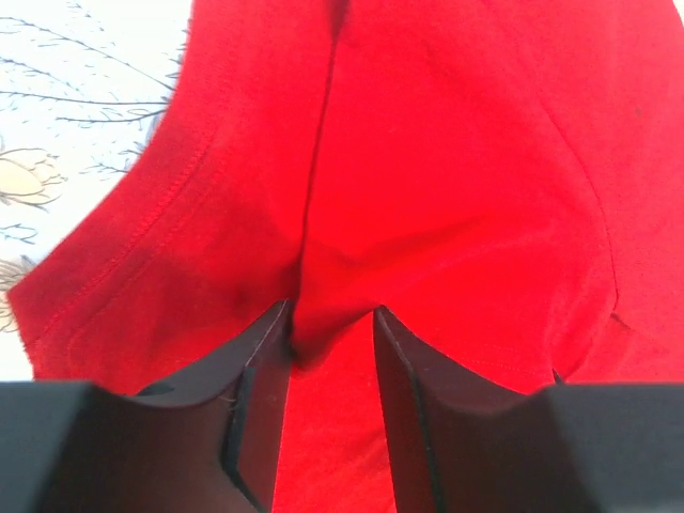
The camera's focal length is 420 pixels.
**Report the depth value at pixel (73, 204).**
~12.1 centimeters

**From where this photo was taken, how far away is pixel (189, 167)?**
~12.6 centimeters

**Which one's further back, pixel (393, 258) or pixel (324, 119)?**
pixel (393, 258)

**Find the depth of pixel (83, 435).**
~3.5 centimeters

